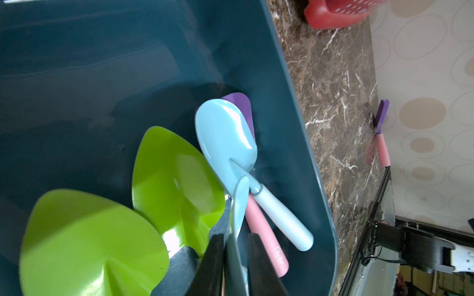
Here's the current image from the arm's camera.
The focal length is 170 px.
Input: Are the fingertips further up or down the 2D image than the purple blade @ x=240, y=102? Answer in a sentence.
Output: The fingertips are further down in the 2D image.
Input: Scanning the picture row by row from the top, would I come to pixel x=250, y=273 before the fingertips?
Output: No.
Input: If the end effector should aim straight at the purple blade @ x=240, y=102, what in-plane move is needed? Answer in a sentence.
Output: The horizontal and vertical correction to target the purple blade @ x=240, y=102 is 0.2 inches right and 2.0 inches up.
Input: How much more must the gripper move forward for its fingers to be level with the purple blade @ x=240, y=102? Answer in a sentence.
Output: Measured along the approach axis, the fingertips are short of the purple blade @ x=240, y=102 by 4.1 inches.
